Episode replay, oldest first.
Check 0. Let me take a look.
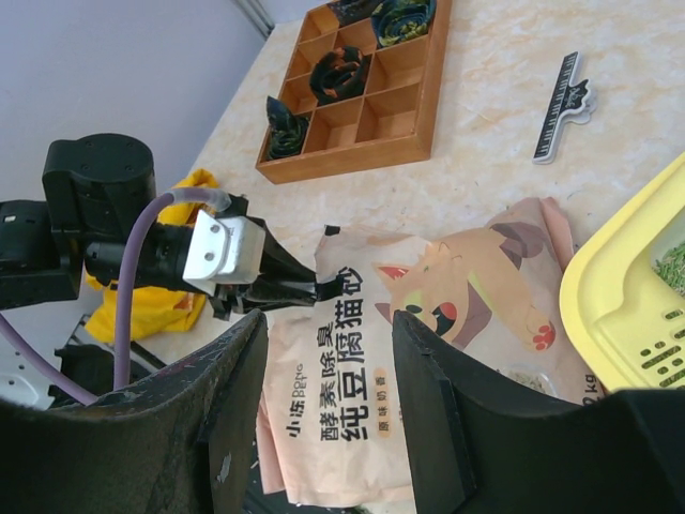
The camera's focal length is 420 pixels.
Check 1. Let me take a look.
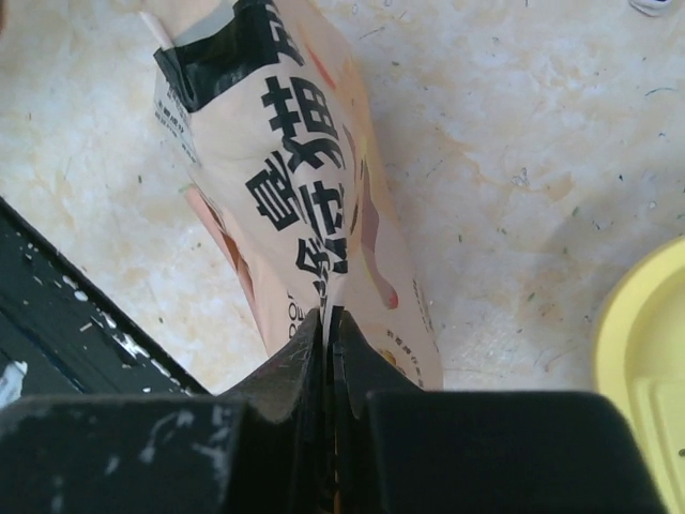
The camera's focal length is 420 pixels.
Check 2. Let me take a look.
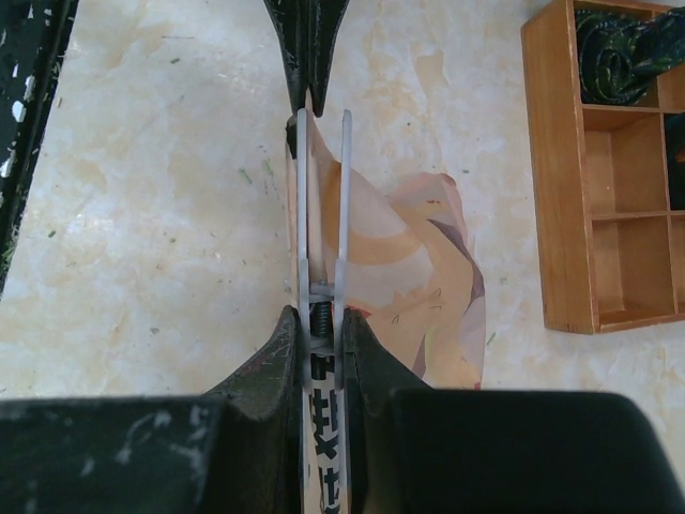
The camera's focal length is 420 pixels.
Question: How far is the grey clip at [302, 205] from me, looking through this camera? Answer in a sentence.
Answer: The grey clip at [302, 205] lies at roughly 141 millimetres from the camera.

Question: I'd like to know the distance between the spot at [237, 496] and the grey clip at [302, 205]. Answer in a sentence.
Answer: Measured in 3D, the distance from the spot at [237, 496] to the grey clip at [302, 205] is 105 millimetres.

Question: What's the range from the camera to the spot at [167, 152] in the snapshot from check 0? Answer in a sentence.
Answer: The estimated depth of the spot at [167, 152] in the snapshot from check 0 from the camera is 854 millimetres.

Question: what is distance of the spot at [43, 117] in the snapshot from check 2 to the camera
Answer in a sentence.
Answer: The estimated depth of the spot at [43, 117] in the snapshot from check 2 from the camera is 250 millimetres.

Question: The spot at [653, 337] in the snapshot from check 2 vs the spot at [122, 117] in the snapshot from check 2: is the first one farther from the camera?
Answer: yes

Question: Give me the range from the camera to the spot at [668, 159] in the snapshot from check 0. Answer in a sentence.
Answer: The spot at [668, 159] in the snapshot from check 0 is at a depth of 387 millimetres.

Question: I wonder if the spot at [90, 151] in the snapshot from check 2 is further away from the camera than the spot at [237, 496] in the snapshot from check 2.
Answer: yes

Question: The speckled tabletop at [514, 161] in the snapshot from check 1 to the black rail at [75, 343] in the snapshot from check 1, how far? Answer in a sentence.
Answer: The speckled tabletop at [514, 161] in the snapshot from check 1 and the black rail at [75, 343] in the snapshot from check 1 are 367 millimetres apart.

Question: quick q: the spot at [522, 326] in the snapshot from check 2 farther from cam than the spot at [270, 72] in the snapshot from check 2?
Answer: yes

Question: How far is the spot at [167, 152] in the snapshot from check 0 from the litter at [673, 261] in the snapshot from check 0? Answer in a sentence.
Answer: The distance separating the spot at [167, 152] in the snapshot from check 0 and the litter at [673, 261] in the snapshot from check 0 is roughly 842 millimetres.

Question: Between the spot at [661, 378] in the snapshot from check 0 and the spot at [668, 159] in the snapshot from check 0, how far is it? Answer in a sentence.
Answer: The straight-line distance between the spot at [668, 159] in the snapshot from check 0 and the spot at [661, 378] in the snapshot from check 0 is 243 millimetres.

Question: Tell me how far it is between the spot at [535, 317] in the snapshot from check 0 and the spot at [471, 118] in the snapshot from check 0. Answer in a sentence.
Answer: In the real scene, the spot at [535, 317] in the snapshot from check 0 and the spot at [471, 118] in the snapshot from check 0 are separated by 296 millimetres, point to point.

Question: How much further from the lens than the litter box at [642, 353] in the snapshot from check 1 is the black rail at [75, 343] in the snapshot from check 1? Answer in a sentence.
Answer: The black rail at [75, 343] in the snapshot from check 1 is farther from the camera than the litter box at [642, 353] in the snapshot from check 1 by 156 millimetres.

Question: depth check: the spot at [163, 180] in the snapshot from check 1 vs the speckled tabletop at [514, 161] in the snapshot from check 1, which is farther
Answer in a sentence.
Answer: Given the spot at [163, 180] in the snapshot from check 1 and the speckled tabletop at [514, 161] in the snapshot from check 1, the farther one from the lens is the spot at [163, 180] in the snapshot from check 1.

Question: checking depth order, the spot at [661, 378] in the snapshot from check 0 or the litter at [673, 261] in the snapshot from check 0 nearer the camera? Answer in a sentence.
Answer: Comparing how far the spot at [661, 378] in the snapshot from check 0 and the litter at [673, 261] in the snapshot from check 0 are from the camera, the nearer is the spot at [661, 378] in the snapshot from check 0.

